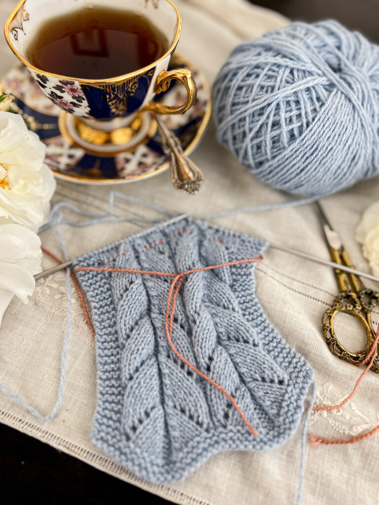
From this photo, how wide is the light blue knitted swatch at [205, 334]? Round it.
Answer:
13 cm
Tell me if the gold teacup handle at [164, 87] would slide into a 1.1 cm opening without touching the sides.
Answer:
No
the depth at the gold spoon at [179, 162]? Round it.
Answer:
35 cm
